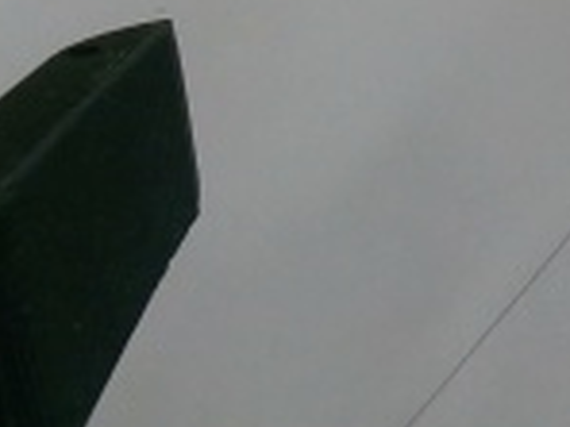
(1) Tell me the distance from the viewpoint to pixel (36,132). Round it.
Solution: I'd say 8 centimeters.
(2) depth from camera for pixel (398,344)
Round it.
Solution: Depth: 20 centimeters.
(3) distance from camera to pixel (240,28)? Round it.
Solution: I'd say 25 centimeters.
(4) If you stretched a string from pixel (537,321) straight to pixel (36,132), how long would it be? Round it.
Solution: Best guess: 15 centimeters.
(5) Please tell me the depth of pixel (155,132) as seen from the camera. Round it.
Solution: Around 10 centimeters.
